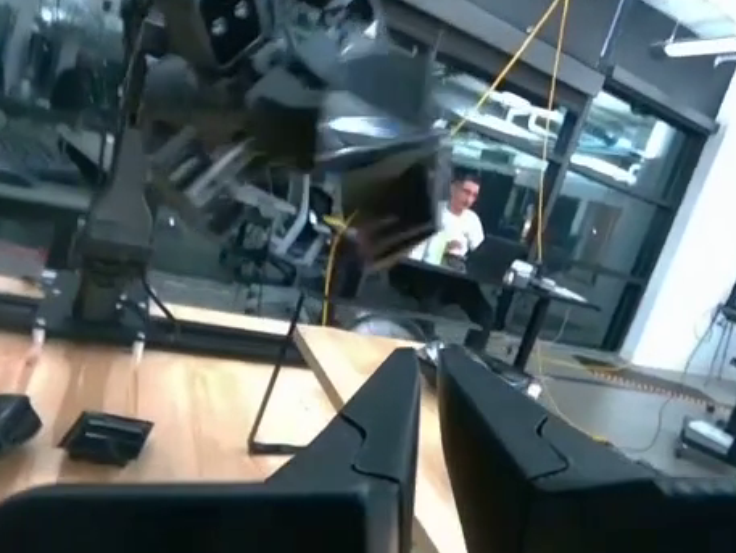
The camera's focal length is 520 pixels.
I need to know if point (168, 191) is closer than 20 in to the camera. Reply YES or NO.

YES

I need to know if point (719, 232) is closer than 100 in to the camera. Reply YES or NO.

NO

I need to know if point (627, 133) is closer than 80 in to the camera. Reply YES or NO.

NO

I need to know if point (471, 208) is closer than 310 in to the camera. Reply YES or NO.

YES

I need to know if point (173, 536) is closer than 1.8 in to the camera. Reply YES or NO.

YES

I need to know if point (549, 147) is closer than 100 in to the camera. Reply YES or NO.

NO

